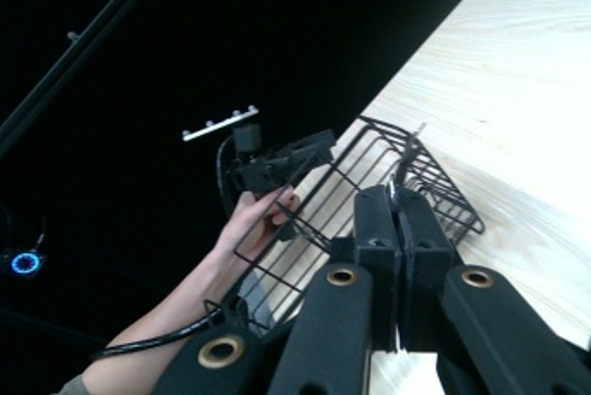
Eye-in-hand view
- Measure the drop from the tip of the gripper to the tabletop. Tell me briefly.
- To bring its tips level with the tabletop, the hand must descend 8.9 inches.
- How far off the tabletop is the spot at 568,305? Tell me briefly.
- The spot at 568,305 is 0.0 inches above the tabletop.
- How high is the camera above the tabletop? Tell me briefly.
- The camera is 11.8 inches above the tabletop.
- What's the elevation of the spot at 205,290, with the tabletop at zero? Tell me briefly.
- The spot at 205,290 is 3.0 inches above the tabletop.
